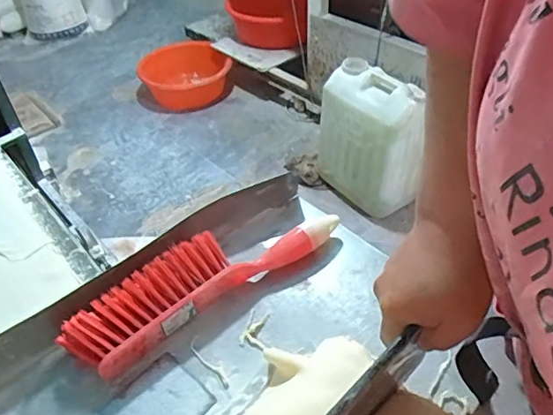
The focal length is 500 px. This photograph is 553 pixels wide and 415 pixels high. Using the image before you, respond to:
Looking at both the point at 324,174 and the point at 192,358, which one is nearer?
the point at 192,358

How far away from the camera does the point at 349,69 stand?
4.917 ft

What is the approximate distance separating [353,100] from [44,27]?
1.90 metres

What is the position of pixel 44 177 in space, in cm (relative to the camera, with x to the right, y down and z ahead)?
(-79.4, -10.4, 167.1)

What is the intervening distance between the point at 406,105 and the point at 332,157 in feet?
0.99

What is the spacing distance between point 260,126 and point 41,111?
3.042ft

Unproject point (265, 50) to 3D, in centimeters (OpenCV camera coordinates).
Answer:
(-4.3, -62.8, 201.3)

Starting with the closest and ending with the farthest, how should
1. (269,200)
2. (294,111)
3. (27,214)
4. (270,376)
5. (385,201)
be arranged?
1. (270,376)
2. (269,200)
3. (27,214)
4. (385,201)
5. (294,111)

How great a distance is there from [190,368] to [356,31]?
55.72 inches

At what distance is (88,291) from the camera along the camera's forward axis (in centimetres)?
48.5

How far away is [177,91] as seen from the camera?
6.636 feet

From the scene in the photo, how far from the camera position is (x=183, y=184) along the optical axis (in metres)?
1.71

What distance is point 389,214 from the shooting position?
1.58 m

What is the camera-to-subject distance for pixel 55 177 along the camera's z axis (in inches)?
67.10

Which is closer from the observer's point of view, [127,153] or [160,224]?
[160,224]

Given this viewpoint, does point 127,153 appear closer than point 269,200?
No

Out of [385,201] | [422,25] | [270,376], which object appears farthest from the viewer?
[385,201]

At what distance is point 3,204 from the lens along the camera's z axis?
1.08m

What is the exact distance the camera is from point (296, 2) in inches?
70.35

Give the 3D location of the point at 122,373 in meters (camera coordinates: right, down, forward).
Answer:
(-0.147, 0.159, 0.470)

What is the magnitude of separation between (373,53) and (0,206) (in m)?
1.15

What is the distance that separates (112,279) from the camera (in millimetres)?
496

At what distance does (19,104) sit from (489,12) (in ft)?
7.09
